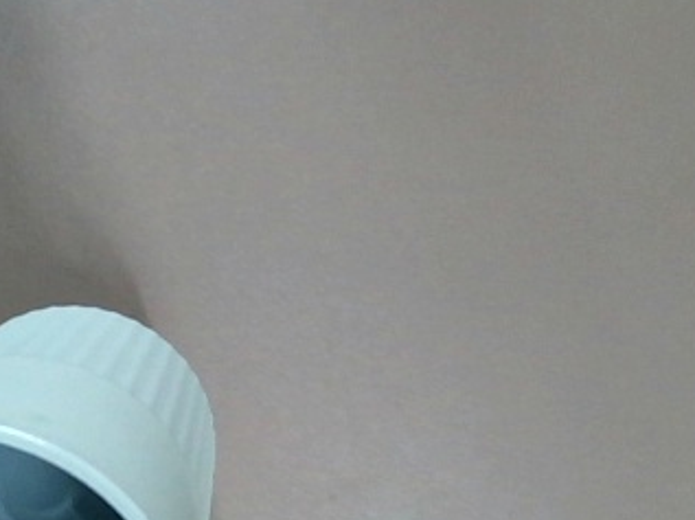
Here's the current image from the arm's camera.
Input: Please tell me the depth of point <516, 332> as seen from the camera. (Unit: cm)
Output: 29.4 cm
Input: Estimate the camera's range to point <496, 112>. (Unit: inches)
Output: 11.6 in
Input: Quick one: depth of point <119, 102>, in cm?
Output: 26.6 cm
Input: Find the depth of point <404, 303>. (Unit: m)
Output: 0.286 m
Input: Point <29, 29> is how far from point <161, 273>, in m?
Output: 0.088 m
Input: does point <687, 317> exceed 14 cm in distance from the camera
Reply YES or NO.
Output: YES
